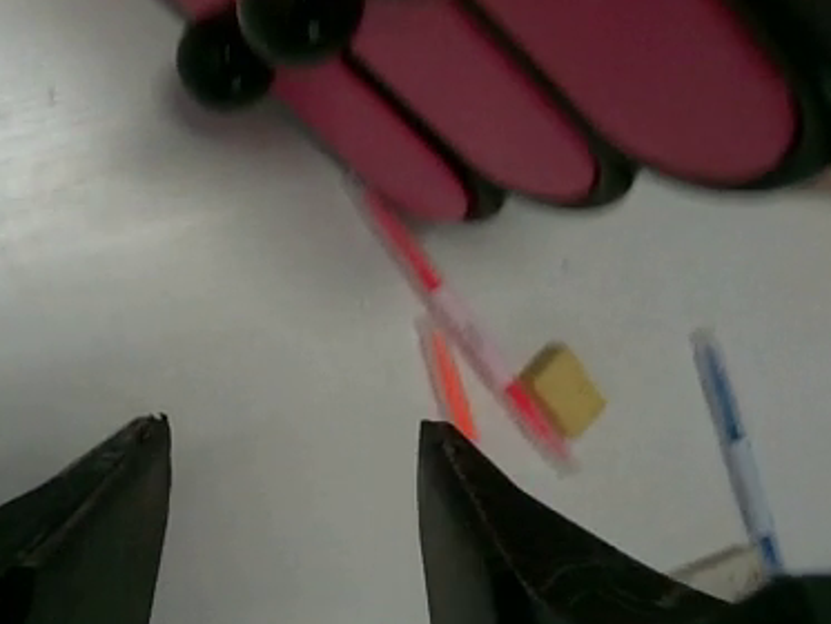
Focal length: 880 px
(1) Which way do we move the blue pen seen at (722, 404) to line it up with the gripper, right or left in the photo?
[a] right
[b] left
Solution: b
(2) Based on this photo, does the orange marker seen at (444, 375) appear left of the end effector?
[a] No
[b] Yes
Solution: a
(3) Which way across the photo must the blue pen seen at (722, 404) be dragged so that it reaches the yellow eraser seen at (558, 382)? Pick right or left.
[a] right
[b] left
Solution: b
